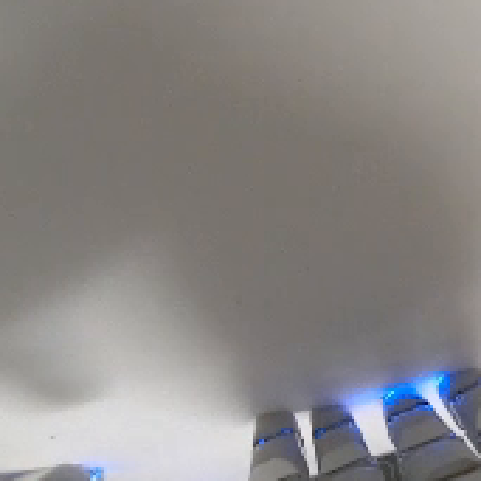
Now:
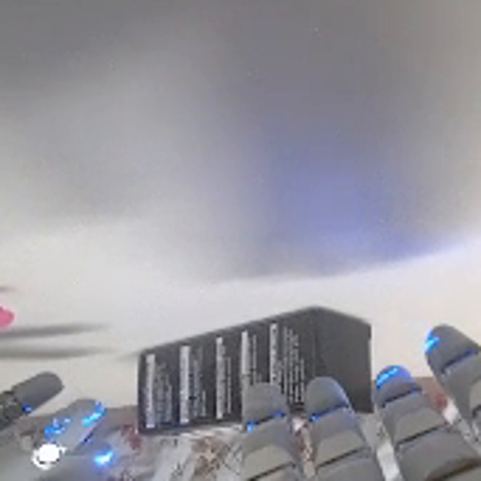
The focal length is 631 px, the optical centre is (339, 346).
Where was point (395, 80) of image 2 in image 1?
out of view
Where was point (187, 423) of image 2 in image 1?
out of view
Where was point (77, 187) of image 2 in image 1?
[176, 384]
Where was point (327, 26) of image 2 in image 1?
[435, 226]
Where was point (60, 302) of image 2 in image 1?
[146, 479]
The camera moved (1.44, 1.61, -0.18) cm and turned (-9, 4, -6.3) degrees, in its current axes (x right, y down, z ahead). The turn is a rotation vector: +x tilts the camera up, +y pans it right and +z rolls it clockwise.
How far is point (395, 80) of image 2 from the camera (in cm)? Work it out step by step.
Same point in image 1: out of view, so can't triangulate
Depth by eye ≈ 12.6 cm
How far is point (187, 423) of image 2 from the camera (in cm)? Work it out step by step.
Same point in image 1: out of view, so can't triangulate
Depth by eye ≈ 32.4 cm
